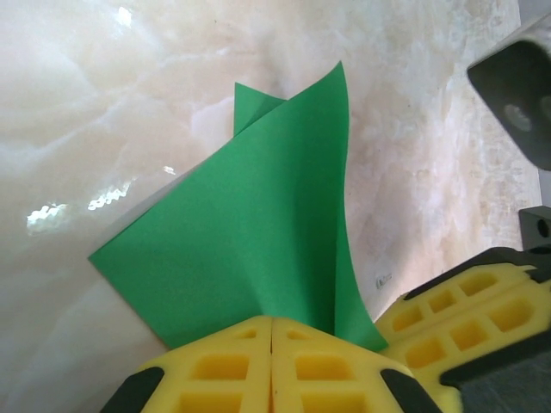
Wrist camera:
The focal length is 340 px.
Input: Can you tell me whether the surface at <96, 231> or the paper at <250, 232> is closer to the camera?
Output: That's the surface at <96, 231>.
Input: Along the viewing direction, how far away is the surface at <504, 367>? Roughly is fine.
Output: About 0.07 meters.
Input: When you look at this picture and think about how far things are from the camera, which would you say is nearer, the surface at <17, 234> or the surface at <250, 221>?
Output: That's the surface at <17, 234>.
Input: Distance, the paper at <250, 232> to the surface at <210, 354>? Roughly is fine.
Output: That's roughly 0.04 meters.
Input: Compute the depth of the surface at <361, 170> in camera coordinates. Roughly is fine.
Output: Approximately 0.14 meters.
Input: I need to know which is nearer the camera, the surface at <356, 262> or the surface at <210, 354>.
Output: Pretty sure it's the surface at <210, 354>.
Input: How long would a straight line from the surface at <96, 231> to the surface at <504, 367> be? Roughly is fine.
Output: About 0.09 meters.
